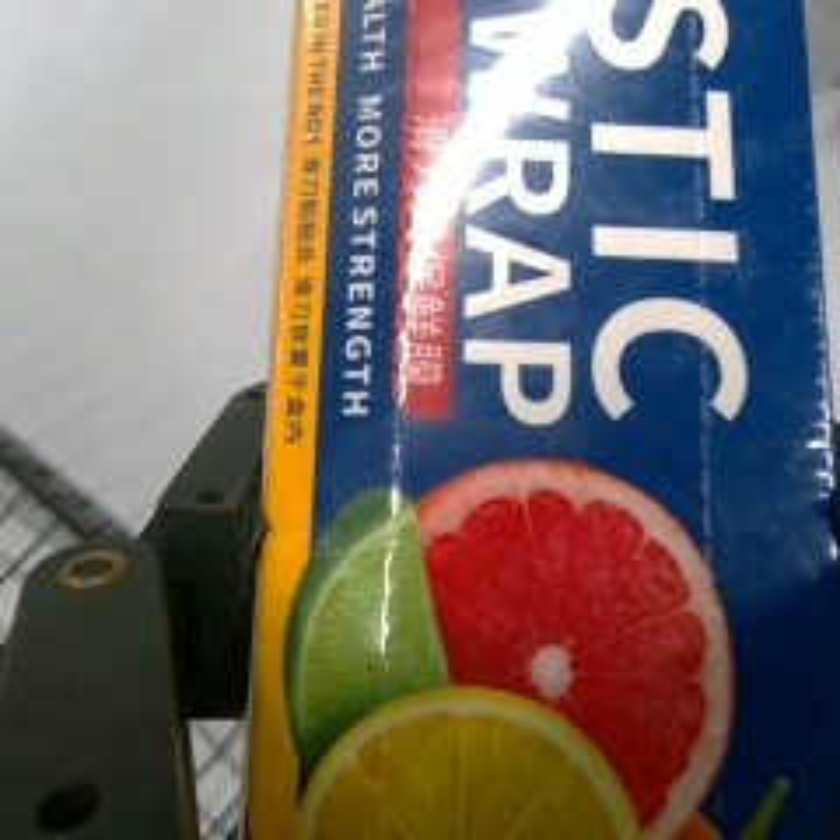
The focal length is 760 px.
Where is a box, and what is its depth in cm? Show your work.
Pixel: (568, 351)
Edges: (271, 419), (827, 419)
Size in pixels = 827 − 271 = 556 px
Physical size ≈ 5.3 cm
Depth = focal length × physical size ÷ size in pixels = 760 × 5.3 ÷ 556 = 7.2 cm
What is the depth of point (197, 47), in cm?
27.2
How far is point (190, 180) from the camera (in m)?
0.258
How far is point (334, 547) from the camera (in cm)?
7.0
